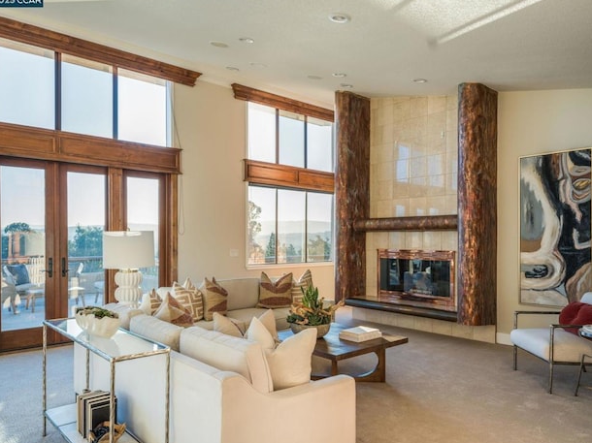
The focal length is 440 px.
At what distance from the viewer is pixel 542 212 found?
5.18m

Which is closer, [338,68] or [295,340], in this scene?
[295,340]

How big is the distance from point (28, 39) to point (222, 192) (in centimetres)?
313

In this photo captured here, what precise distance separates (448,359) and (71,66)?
224 inches

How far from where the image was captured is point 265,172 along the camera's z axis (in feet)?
24.7

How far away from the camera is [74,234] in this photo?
5.43m

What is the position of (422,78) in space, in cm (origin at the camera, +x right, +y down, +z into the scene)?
(157, -178, 547)

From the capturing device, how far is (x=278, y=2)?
3.75 m

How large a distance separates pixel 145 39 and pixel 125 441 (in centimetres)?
447

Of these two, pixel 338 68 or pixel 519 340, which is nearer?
pixel 519 340

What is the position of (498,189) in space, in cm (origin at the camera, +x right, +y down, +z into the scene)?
(258, -41, 563)

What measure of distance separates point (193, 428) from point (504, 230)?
15.6ft

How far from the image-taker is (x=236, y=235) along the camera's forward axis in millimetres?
7051

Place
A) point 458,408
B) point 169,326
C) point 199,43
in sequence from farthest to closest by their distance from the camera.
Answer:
1. point 199,43
2. point 458,408
3. point 169,326

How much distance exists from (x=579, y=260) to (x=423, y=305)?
2.01 metres

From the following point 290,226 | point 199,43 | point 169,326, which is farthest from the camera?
point 290,226

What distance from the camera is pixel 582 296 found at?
15.5 ft

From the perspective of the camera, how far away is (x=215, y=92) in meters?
6.81

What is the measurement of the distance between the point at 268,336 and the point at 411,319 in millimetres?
4434

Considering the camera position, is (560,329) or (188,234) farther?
(188,234)

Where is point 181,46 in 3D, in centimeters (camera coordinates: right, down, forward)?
(-137, -211, 528)

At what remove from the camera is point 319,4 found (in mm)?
3741

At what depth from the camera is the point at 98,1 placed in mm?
4258
